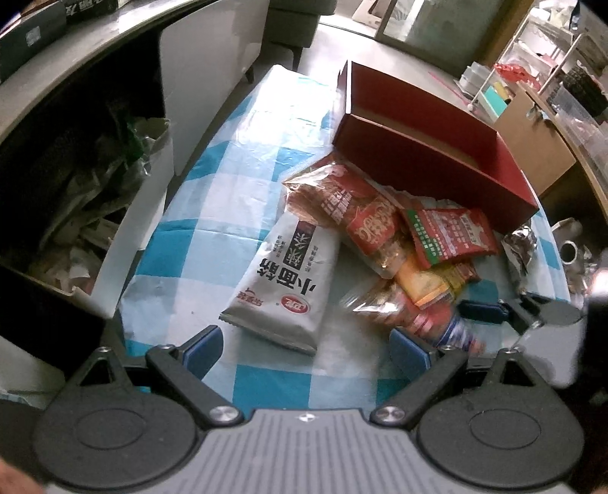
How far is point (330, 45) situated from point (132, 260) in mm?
1478

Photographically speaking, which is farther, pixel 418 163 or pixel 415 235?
pixel 418 163

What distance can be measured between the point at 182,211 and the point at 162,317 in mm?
101

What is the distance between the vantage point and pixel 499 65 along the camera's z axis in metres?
0.796

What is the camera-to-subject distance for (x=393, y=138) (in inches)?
9.73

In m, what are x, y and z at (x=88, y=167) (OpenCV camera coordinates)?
(-0.272, -0.121, 0.262)

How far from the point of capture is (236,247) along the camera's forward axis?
22.7 cm

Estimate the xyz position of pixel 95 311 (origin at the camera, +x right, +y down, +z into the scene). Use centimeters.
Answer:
(-22.8, 5.2, 24.3)

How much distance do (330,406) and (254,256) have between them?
0.127 m

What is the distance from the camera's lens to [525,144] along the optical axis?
662 mm

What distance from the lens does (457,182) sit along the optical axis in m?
0.276

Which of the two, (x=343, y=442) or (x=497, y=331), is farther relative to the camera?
(x=497, y=331)

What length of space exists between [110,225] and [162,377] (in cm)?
31.7

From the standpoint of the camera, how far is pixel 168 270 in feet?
0.689

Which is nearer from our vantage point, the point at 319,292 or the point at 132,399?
the point at 132,399

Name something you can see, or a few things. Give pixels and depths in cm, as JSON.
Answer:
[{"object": "white noodle packet", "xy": [288, 281], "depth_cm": 20.8}, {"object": "checked tablecloth", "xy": [212, 213], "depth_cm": 23.6}]

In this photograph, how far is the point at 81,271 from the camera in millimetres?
254

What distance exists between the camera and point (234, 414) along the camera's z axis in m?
0.061
